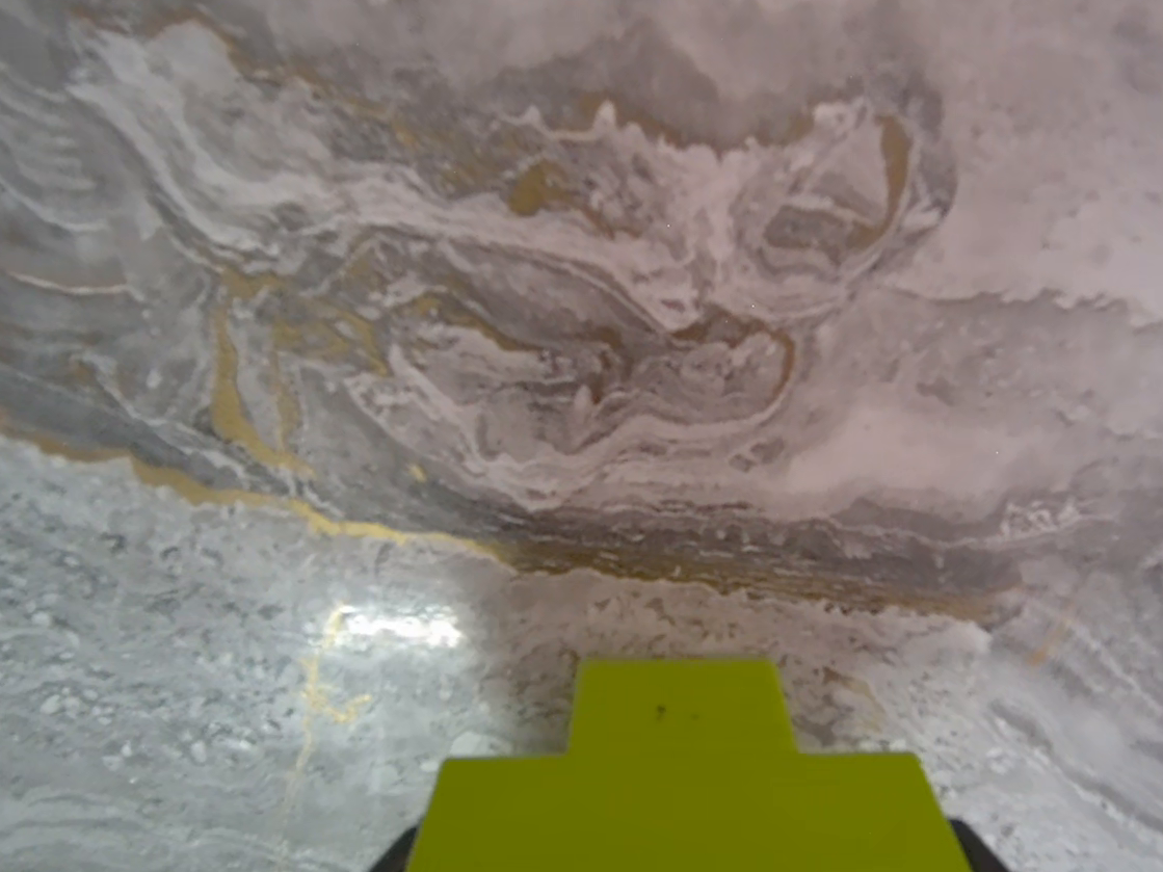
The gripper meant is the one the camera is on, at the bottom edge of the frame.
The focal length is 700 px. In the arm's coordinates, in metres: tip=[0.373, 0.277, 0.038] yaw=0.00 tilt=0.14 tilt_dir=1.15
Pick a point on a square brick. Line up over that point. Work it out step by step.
Square brick: pixel (679, 710)
Going straight down, the gripper lands at: (679, 865)
Error right in the picture ≈ 0.000 m
Error up in the picture ≈ 0.014 m
Picture right, in the arm's axes = (cos(yaw), sin(yaw)) = (cos(0.00), sin(0.00)) = (1.000, 0.000)
Picture up, in the arm's axes = (-sin(yaw), cos(yaw)) = (0.000, 1.000)
Move = error right × picture right + error up × picture up = 0.000 × (1.000, 0.000) + 0.014 × (0.000, 1.000) = (0.000, 0.014) m
New position = tip + move = (0.373, 0.277) + (0.000, 0.014) = (0.373, 0.291) m
Distance to move = √(0.000² + 0.014²) = 0.014 m
Lined up already (within 0.02 m)? 0.014 < 0.02, so yes
